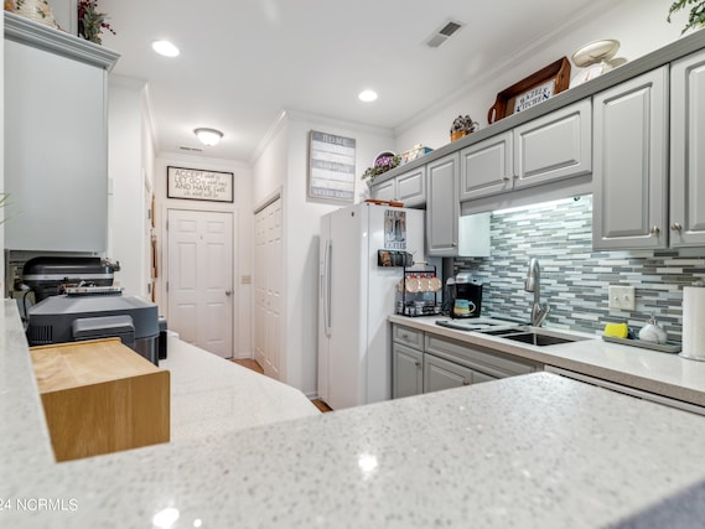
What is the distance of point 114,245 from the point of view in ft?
9.16

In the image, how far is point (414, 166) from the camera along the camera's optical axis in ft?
9.86

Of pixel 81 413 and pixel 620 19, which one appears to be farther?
pixel 620 19

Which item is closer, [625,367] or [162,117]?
[625,367]

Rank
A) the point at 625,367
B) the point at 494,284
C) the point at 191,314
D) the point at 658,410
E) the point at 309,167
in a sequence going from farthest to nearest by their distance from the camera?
the point at 191,314, the point at 309,167, the point at 494,284, the point at 625,367, the point at 658,410

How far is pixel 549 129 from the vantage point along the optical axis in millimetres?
1940

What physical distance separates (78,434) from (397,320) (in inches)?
92.2

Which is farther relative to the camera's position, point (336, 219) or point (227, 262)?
point (227, 262)

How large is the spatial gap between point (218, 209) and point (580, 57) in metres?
4.32

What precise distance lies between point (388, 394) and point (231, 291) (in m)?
3.00

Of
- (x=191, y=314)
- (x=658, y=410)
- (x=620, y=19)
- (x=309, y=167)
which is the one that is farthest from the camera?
(x=191, y=314)

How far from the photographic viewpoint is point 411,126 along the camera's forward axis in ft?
11.8

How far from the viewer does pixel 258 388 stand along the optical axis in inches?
48.5

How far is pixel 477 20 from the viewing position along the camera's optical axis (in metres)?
2.14

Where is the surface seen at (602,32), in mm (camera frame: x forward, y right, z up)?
(1990, 1372, 1268)

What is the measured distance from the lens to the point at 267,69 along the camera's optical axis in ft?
9.00

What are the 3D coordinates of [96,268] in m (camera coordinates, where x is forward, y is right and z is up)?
(1.99, -1.35, -0.02)

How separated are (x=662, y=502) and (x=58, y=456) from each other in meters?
0.63

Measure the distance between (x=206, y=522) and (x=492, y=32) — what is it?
2.74 meters

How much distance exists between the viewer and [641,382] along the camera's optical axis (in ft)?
4.17

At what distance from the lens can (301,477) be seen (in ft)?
0.89

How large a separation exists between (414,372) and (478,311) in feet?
2.09

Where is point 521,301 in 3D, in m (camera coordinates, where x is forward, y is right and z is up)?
(2.47, 1.14, -0.25)
